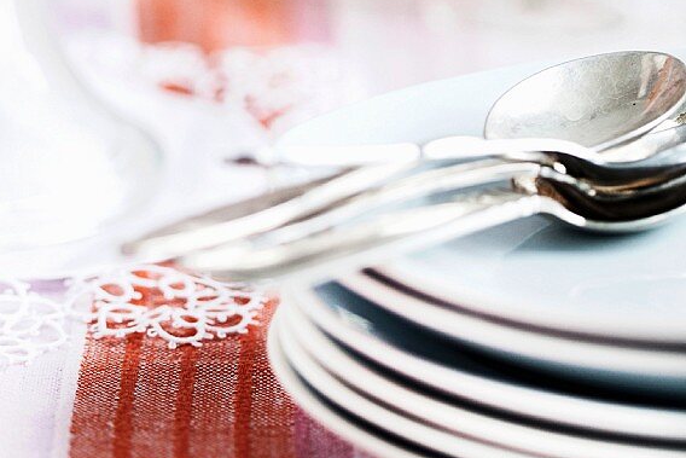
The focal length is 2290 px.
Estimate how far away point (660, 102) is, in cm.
55.0
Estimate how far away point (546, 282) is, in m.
0.489
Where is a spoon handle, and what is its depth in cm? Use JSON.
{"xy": [367, 239], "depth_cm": 47.3}
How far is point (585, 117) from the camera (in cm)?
55.2
